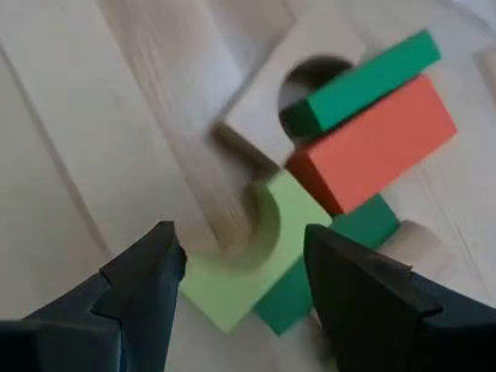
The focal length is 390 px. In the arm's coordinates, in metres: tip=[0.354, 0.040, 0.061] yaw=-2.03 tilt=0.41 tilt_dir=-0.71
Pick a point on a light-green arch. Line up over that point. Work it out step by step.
Light-green arch: at (246, 269)
Where the gripper would land: (217, 219)
Error right in the image ≈ 0.008 m
Error up in the image ≈ -0.017 m
Image right, in the arm's axes = (cos(yaw), sin(yaw)) = (cos(-2.03), sin(-2.03)) = (-0.443, -0.896)
Image up, in the arm's axes = (-sin(yaw), cos(yaw)) = (0.896, -0.443)
Move = error right * image right + error up * image up = 0.008 * (-0.443, -0.896) + (-0.017) * (0.896, -0.443) = (-0.019, 0.000) m
Goal = tip + move = (0.354, 0.040) + (-0.019, 0.000) = (0.335, 0.040) m
Distance to move = sqrt((-0.019)^2 + 0.000^2) = 0.019 m
Lined up to begin with (within 0.02 m)? 0.019 < 0.02, so yes
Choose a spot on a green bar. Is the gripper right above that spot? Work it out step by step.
Green bar: at (364, 81)
Where the gripper would land: (217, 219)
Error right in the image ≈ 0.054 m
Error up in the image ≈ 0.056 m
Image right, in the arm's axes = (cos(yaw), sin(yaw)) = (cos(-2.03), sin(-2.03)) = (-0.443, -0.896)
Image up, in the arm's axes = (-sin(yaw), cos(yaw)) = (0.896, -0.443)
Move = error right * image right + error up * image up = 0.054 * (-0.443, -0.896) + 0.056 * (0.896, -0.443) = (0.026, -0.073) m
Goal = tip + move = (0.354, 0.040) + (0.026, -0.073) = (0.380, -0.033) m
Distance to move = sqrt(0.026^2 + (-0.073)^2) = 0.077 m
Lined up (within 0.02 m)? 0.077 >= 0.02, so no
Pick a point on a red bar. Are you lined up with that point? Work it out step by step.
Red bar: at (370, 144)
Where the gripper would land: (217, 219)
Error right in the image ≈ 0.056 m
Error up in the image ≈ 0.031 m
Image right, in the arm's axes = (cos(yaw), sin(yaw)) = (cos(-2.03), sin(-2.03)) = (-0.443, -0.896)
Image up, in the arm's axes = (-sin(yaw), cos(yaw)) = (0.896, -0.443)
Move = error right * image right + error up * image up = 0.056 * (-0.443, -0.896) + 0.031 * (0.896, -0.443) = (0.003, -0.064) m
Goal = tip + move = (0.354, 0.040) + (0.003, -0.064) = (0.357, -0.024) m
Distance to move = sqrt(0.003^2 + (-0.064)^2) = 0.064 m
Lined up (within 0.02 m)? 0.064 >= 0.02, so no
